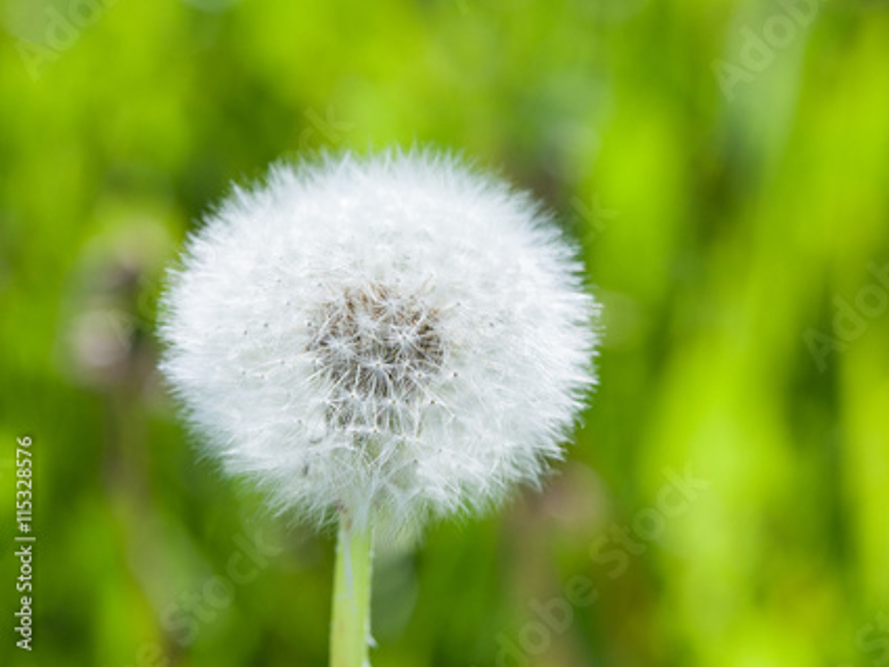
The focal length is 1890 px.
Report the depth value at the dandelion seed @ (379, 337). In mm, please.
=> Roughly 195mm from the viewpoint.
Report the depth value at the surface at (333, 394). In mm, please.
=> Roughly 194mm from the viewpoint.
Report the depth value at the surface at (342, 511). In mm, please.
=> Roughly 190mm from the viewpoint.
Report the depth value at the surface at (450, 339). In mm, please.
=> Roughly 198mm from the viewpoint.
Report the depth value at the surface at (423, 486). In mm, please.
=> Roughly 192mm from the viewpoint.
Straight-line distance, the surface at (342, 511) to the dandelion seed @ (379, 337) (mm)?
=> ~18mm
